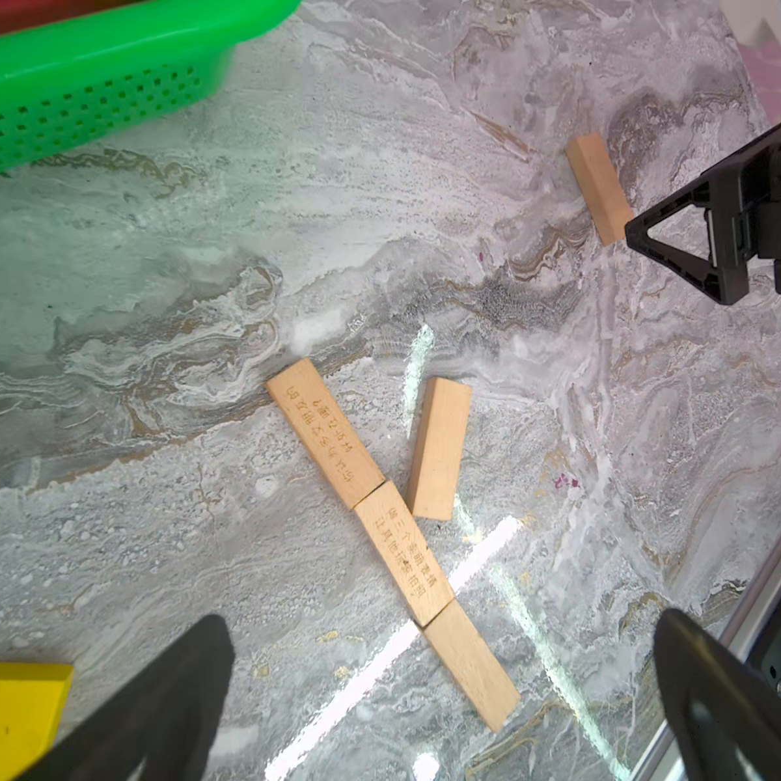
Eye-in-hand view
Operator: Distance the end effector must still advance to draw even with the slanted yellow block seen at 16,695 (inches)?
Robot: 1.5 inches
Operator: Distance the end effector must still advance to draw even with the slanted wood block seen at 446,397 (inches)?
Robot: 6.5 inches
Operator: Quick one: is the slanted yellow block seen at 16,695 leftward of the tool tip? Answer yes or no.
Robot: yes
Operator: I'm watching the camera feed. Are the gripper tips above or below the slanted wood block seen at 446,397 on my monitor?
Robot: below
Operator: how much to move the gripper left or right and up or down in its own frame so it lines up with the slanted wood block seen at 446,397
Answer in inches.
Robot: 0.1 inches right / 1.4 inches down
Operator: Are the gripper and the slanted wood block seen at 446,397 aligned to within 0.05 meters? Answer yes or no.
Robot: yes
